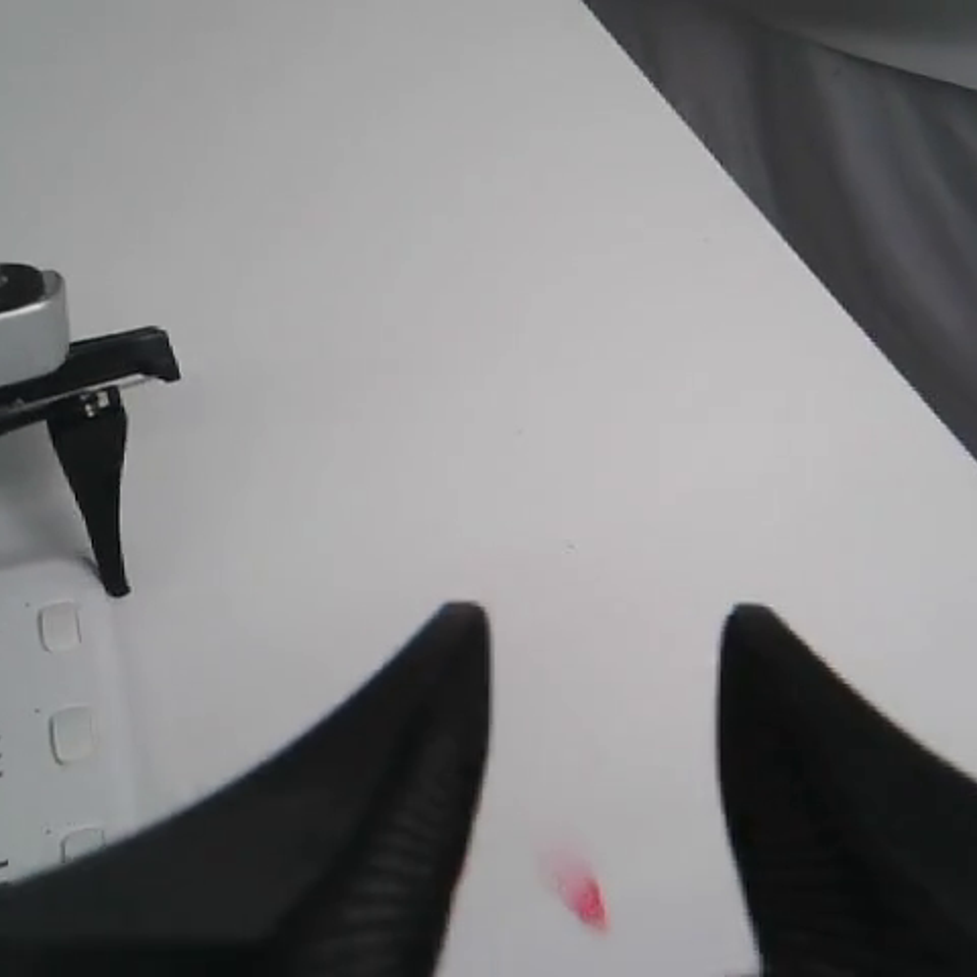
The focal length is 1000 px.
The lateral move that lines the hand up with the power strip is 18.6 centimeters to the left.
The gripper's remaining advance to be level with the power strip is 18.8 centimeters.
